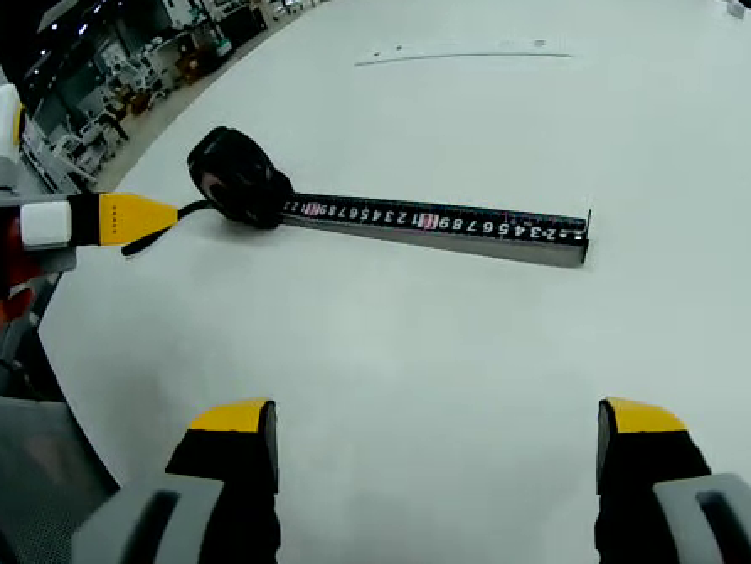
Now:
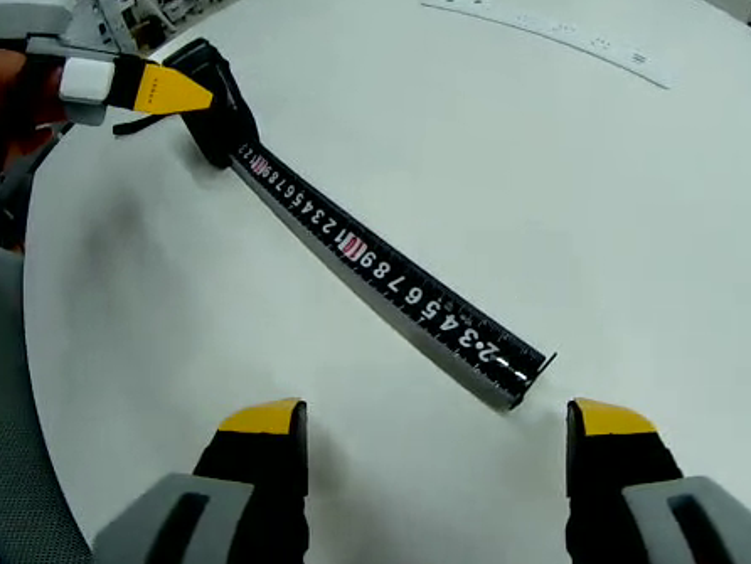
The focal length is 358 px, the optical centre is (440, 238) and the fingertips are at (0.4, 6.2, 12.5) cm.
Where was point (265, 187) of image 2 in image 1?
[330, 220]
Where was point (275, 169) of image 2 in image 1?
[330, 204]
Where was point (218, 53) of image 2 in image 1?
[242, 134]
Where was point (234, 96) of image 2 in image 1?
[269, 167]
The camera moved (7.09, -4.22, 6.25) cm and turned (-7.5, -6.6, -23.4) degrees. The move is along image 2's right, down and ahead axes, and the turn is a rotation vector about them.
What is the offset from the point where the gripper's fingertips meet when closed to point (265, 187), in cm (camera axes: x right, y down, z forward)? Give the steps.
In image 1: (330, 220)
Lens distortion: too large to triangulate
Depth by eye ≈ 20.0 cm
Right of the camera ≈ -10.8 cm
Down from the camera ≈ -3.1 cm
Offset = (right, down, depth) − fingertips = (-10.8, -3.1, 20.0) − (0.4, 6.2, 12.5) = (-11.2, -9.3, 7.5) cm
Between the fingers? no
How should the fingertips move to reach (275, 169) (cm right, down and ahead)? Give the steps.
In image 1: (330, 204)
Lens distortion: too large to triangulate
Depth by eye ≈ 20.3 cm
Right of the camera ≈ -10.3 cm
Down from the camera ≈ -4.3 cm
Offset = (right, down, depth) − fingertips = (-10.3, -4.3, 20.3) − (0.4, 6.2, 12.5) = (-10.7, -10.5, 7.8) cm
Between the fingers? no
